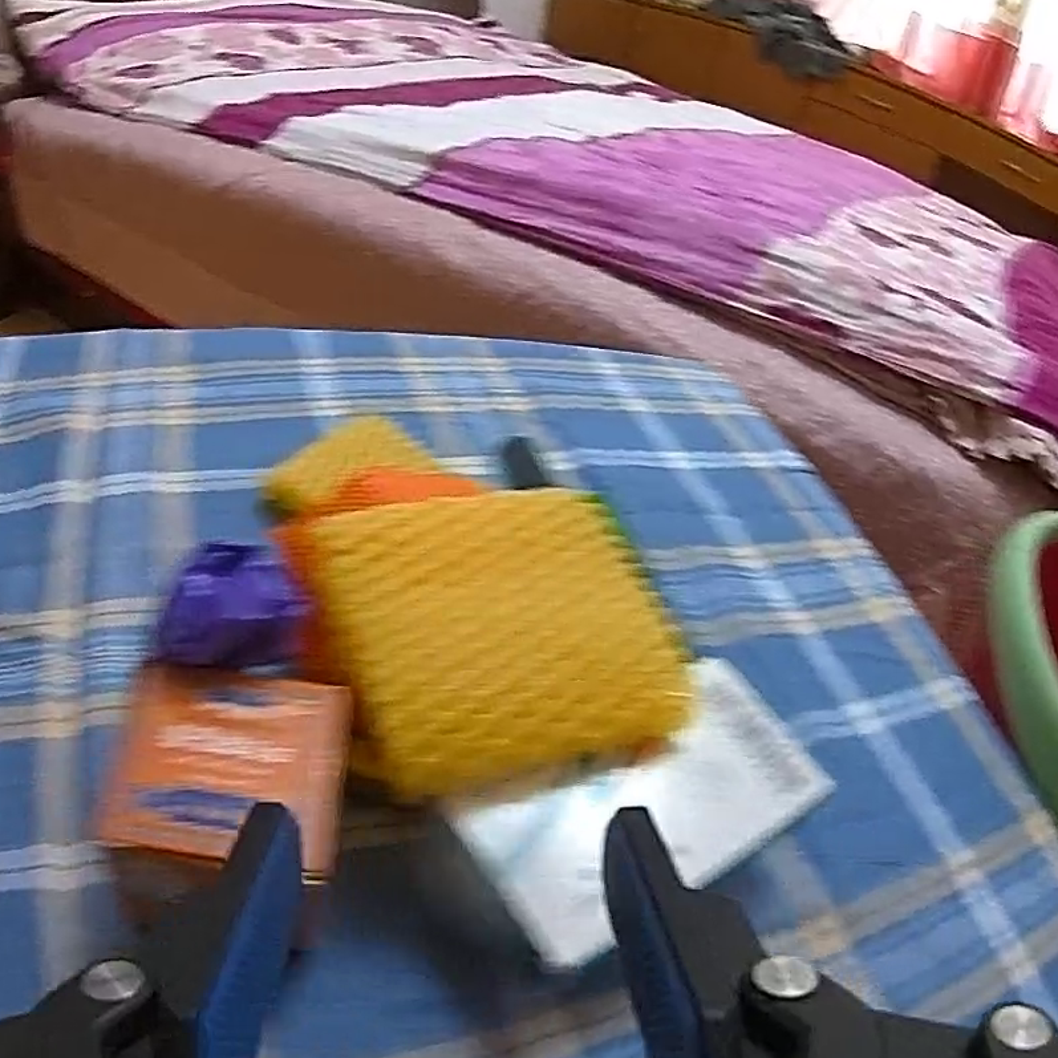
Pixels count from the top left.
<question>Please check if the purple wrapper's width goes beyond 3 in.</question>
<answer>No</answer>
<question>Please report the distance between the lens and the yellow scrubber @ [505, 639]. In inches, please.</question>
<answer>About 7.3 in</answer>
<question>Kindly provide the distance between the purple wrapper @ [239, 608] and the yellow scrubber @ [505, 639]. In inches, please.</question>
<answer>About 2.4 in</answer>
<question>Estimate the distance between the camera and the small orange box. In inches, please.</question>
<answer>About 6.4 in</answer>
